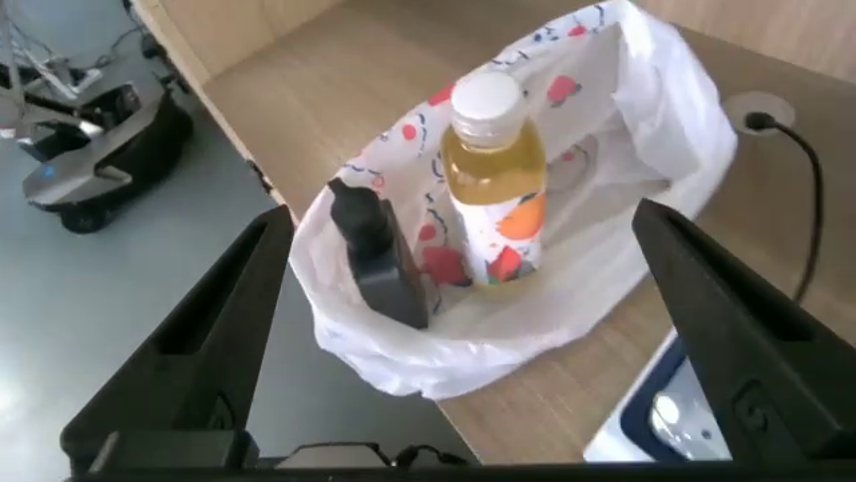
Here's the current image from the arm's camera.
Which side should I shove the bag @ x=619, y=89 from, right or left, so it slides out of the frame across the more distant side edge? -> Right.
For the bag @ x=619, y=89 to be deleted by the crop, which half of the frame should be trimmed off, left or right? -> Right.
